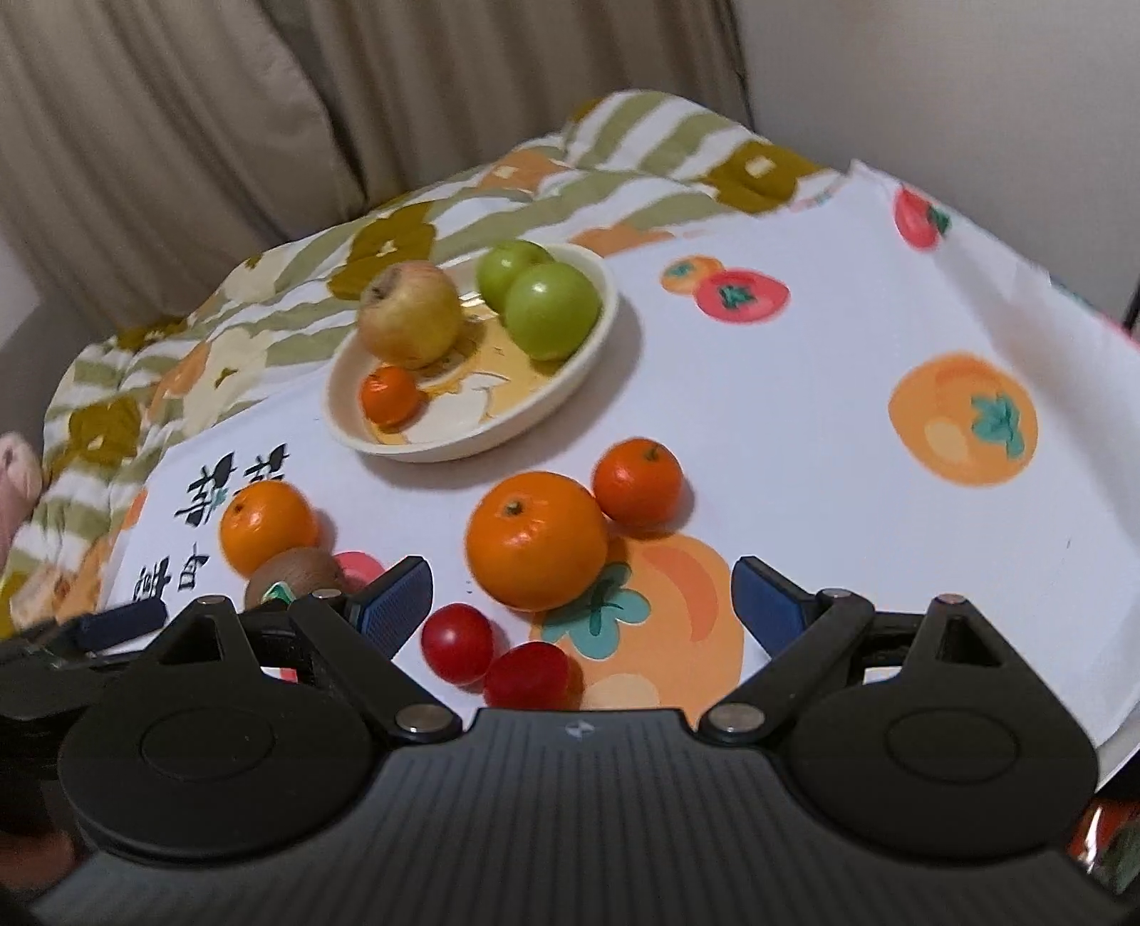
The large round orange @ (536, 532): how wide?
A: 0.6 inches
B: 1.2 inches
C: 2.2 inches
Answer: C: 2.2 inches
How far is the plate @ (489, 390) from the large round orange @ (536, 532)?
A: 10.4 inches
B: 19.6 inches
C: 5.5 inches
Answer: C: 5.5 inches
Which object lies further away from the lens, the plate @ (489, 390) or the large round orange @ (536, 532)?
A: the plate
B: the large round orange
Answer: A: the plate
